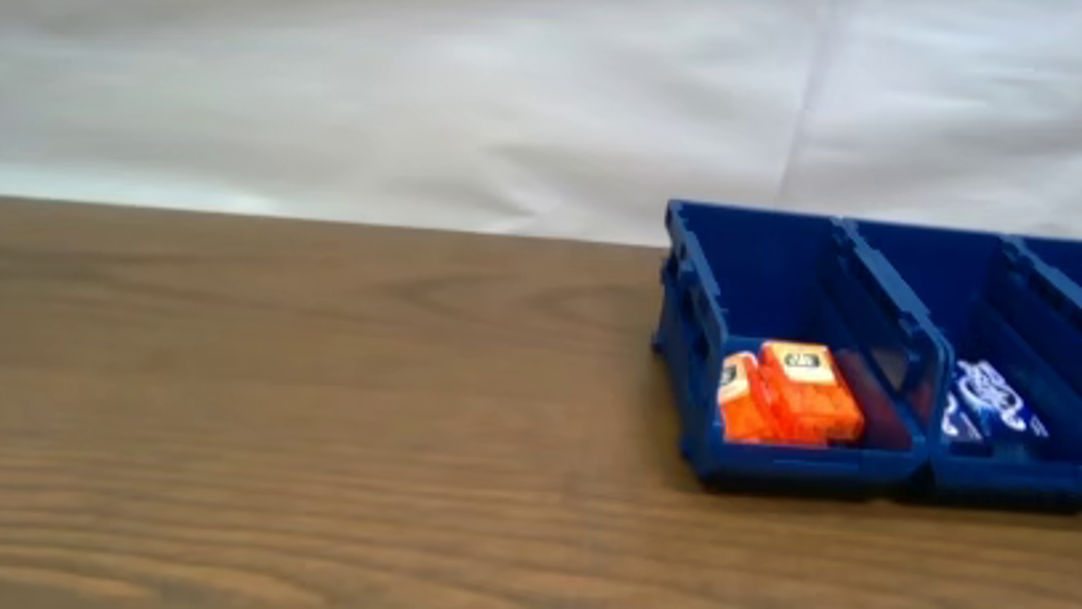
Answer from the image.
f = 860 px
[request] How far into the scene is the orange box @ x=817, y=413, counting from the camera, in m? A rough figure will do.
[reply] 0.40m
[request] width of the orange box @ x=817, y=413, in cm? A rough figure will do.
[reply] 4cm
